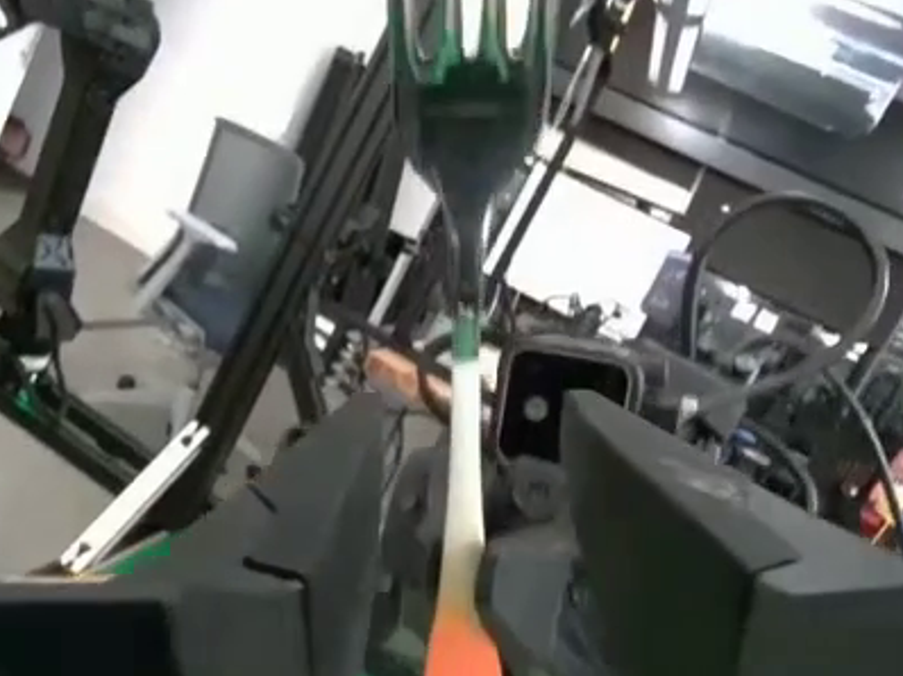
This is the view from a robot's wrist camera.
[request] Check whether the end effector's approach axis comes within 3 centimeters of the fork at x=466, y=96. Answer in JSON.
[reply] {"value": false}
